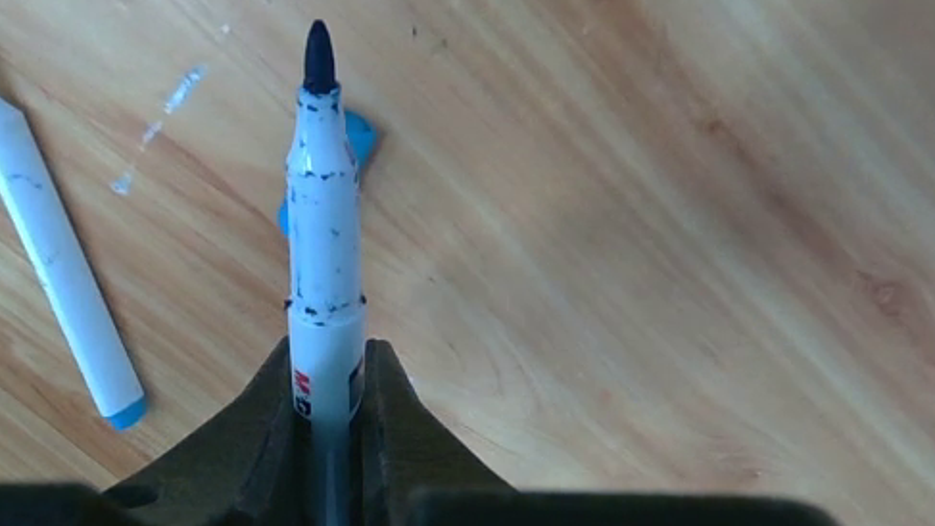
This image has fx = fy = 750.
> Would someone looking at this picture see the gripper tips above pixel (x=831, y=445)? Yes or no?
Yes
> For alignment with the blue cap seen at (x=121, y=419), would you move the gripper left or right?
Left
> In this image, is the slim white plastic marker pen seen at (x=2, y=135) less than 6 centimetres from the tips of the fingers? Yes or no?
No
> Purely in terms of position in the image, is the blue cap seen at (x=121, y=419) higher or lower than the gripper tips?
Lower
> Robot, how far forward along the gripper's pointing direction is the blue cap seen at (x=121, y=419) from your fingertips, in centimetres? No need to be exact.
Approximately 2 centimetres
